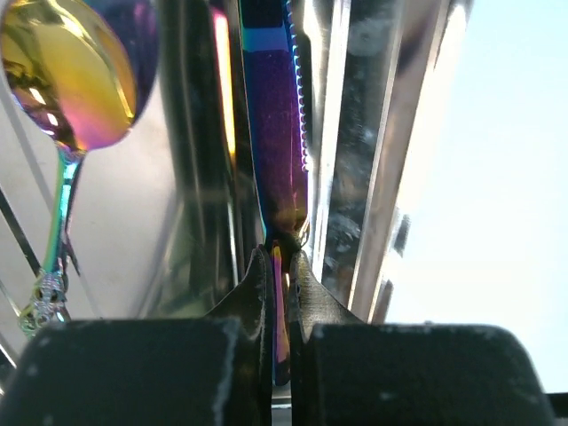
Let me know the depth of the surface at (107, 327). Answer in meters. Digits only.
0.034
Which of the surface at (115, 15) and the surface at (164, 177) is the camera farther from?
surface at (164, 177)
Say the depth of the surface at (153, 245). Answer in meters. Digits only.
0.180
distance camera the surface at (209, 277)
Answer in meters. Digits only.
0.195
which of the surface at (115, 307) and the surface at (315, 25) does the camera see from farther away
surface at (115, 307)
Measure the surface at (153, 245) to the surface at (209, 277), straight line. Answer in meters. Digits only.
0.036
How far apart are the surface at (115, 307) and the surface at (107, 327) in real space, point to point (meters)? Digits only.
0.193
